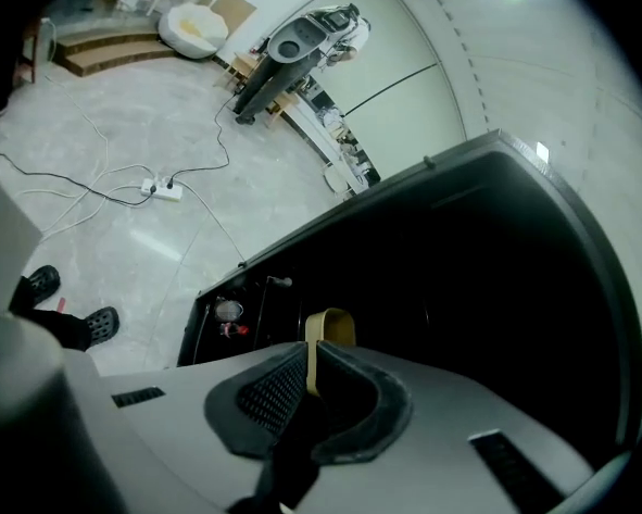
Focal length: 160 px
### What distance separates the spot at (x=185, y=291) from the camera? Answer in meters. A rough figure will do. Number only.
0.7

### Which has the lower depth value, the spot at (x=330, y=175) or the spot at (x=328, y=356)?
spot at (x=328, y=356)

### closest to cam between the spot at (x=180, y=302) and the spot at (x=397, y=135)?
spot at (x=180, y=302)

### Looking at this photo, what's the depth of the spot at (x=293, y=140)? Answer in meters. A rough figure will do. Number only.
2.2

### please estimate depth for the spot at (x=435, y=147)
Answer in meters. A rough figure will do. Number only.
2.5

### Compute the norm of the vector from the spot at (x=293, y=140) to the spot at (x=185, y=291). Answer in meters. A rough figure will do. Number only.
2.5

